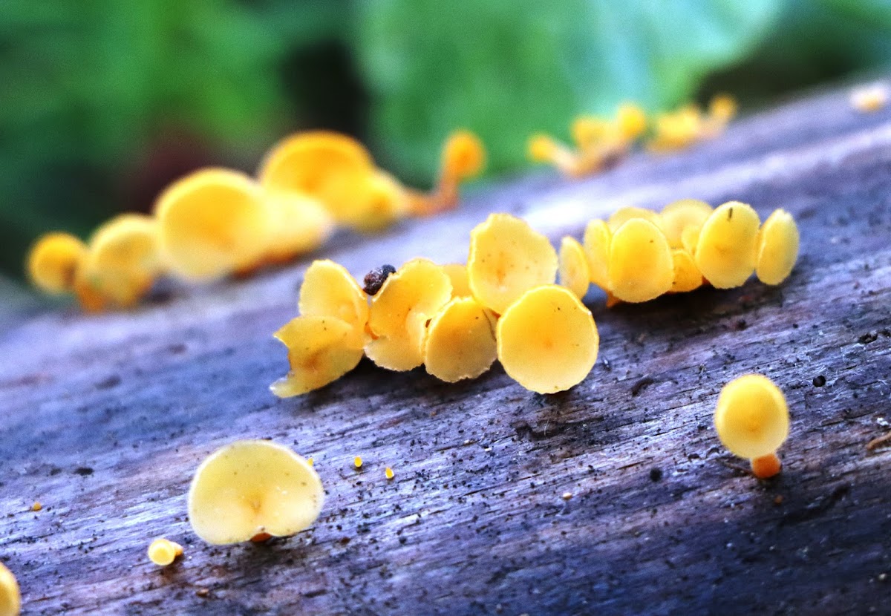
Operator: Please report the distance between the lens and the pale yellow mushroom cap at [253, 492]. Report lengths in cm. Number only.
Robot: 2.0
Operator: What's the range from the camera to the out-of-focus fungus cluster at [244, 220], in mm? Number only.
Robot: 32
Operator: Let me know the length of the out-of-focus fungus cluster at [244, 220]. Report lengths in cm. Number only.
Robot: 1.5
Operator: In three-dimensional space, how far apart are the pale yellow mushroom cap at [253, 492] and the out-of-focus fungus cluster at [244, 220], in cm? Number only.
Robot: 1.3
